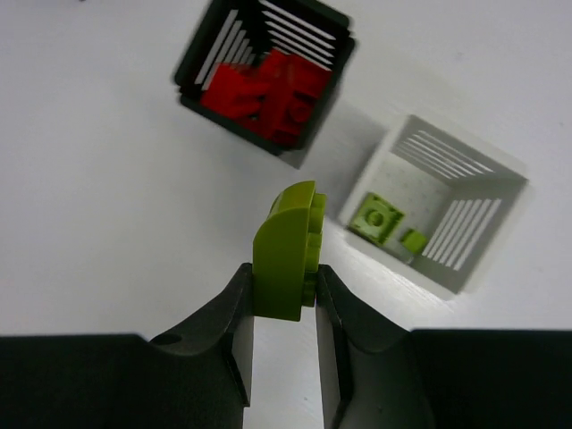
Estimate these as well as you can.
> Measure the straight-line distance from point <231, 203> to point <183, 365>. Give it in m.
Roughly 0.266 m.
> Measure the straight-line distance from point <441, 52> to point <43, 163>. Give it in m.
Roughly 0.363 m.
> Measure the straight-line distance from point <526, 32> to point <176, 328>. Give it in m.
Roughly 0.349 m.
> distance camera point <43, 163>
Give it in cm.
About 31.6 cm.
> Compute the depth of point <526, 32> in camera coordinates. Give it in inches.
I'd say 11.2 in.
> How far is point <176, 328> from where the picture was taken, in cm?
8.0 cm or so.
